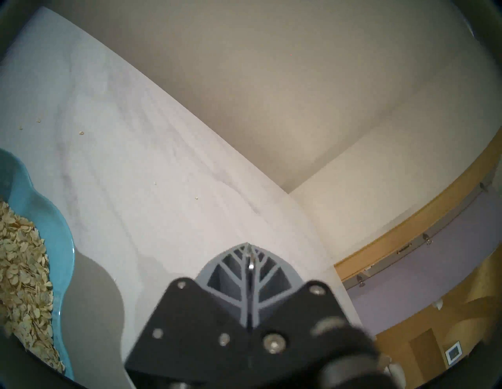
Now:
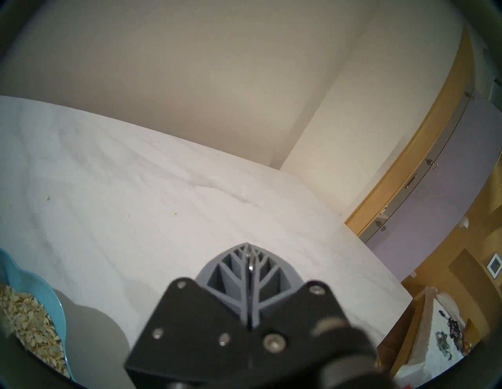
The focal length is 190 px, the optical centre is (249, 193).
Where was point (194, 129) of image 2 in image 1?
[227, 128]
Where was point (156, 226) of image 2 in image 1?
[178, 203]
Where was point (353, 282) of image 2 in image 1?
hidden
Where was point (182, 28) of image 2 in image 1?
[254, 32]
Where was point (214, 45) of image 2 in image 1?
[275, 60]
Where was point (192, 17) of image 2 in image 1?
[267, 26]
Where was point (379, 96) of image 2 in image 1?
[403, 161]
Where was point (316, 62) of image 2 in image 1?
[357, 110]
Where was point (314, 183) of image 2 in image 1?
[316, 218]
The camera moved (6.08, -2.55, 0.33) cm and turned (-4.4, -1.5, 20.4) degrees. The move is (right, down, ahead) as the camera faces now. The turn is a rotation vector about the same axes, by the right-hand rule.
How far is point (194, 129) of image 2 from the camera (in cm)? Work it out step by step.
In image 1: (227, 128)
Lens distortion: small
With the camera's turn undone = (227, 128) rotated by (4.4, 1.5, -20.4) degrees = (207, 123)
Shift in x = 207 - 194 = 13 px
Pixels from centre = 207 - 249 = -42 px
Depth = (focal length × move right - pixels from centre × move ahead) / shift = (190 × 6.08 - (-42) × 0.33) / 13 = (1155.2 - (-13.86)) / 13 = 1169.06 / 13 = 89.9 cm
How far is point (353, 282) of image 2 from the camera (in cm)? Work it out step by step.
In image 1: hidden, so can't triangulate
Estimated depth ≈ 51.4 cm
